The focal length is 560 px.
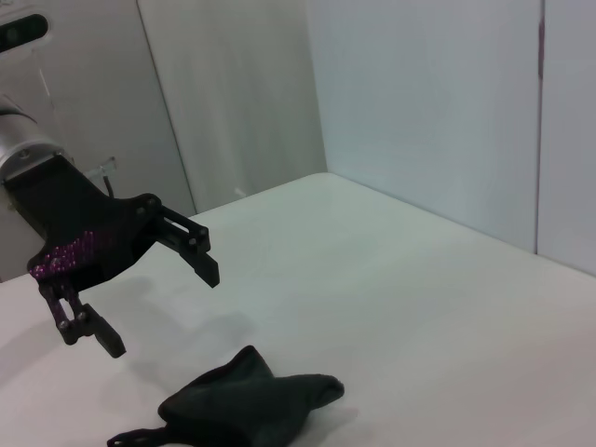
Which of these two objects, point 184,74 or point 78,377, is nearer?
point 78,377

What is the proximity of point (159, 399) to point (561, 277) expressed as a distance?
1.215ft

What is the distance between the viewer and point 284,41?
117.2cm

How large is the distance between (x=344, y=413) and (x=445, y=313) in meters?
0.15

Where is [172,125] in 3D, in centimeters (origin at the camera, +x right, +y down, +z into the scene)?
(-44.7, -34.2, 192.8)

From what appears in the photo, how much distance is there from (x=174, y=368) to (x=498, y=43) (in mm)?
410

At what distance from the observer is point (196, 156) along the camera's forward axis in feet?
6.15

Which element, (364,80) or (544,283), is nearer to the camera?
(544,283)

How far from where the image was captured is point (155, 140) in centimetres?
187.2

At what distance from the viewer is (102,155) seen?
5.953 ft

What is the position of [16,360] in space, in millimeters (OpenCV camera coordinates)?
(-273, 129, 540)

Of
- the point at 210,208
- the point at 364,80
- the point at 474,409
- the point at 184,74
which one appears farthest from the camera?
the point at 210,208

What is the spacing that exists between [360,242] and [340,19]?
0.946 feet

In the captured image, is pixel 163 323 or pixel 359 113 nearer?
pixel 163 323

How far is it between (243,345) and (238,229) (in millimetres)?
246

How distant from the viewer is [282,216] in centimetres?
74.2

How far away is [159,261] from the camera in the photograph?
2.225 ft

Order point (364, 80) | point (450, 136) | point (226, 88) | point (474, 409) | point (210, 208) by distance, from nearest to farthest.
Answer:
1. point (474, 409)
2. point (450, 136)
3. point (364, 80)
4. point (226, 88)
5. point (210, 208)

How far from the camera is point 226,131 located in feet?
5.19

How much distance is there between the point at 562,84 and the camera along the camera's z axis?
476 mm

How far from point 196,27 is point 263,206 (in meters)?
0.91

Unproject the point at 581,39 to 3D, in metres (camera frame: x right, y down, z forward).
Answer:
(0.219, -0.147, 0.449)

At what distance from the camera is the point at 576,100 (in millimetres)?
470
